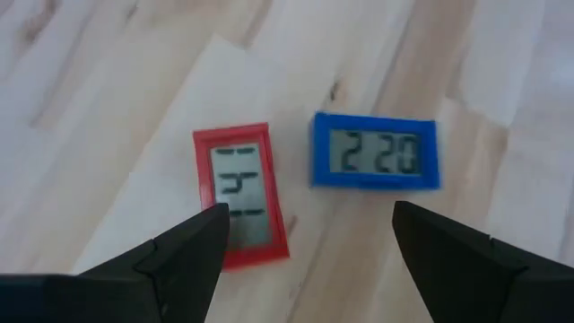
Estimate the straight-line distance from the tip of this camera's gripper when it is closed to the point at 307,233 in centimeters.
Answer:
3.8

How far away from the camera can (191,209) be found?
141mm

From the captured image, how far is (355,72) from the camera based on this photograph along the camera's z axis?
0.543 ft

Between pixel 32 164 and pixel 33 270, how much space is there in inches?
1.92

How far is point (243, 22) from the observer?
164mm

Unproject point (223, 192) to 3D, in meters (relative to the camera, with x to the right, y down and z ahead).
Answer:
(-0.030, 0.013, 0.133)

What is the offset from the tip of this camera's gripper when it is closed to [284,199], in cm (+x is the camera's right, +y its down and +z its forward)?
(-1.2, -0.1, 3.7)

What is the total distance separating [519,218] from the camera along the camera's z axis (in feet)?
0.52

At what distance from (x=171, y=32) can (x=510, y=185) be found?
0.680ft

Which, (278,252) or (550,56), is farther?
(550,56)

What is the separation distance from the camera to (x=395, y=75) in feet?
0.55

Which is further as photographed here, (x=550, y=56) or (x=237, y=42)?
(x=550, y=56)

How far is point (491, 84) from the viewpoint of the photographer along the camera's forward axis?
17.4 cm

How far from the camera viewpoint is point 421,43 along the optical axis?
174 mm

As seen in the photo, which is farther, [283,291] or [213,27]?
[213,27]

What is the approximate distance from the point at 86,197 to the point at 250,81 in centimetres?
9.9

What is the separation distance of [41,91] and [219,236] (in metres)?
0.13

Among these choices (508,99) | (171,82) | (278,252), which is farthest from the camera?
(508,99)

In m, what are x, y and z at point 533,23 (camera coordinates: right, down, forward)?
(0.159, -0.092, 0.187)

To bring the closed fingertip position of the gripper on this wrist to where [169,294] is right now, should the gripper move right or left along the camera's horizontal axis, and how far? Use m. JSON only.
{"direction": "left", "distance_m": 0.036}

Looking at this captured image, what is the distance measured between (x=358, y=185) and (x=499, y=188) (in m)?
0.09

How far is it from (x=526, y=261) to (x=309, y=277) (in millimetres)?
95

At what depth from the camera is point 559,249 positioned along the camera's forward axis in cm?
15.7

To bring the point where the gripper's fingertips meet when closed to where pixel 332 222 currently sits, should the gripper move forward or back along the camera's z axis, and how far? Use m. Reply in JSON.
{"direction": "forward", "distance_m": 0.037}

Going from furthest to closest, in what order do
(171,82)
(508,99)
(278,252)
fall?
(508,99) > (171,82) > (278,252)

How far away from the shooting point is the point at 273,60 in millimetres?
161

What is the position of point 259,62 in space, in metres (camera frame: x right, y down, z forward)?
(-0.016, -0.057, 0.160)
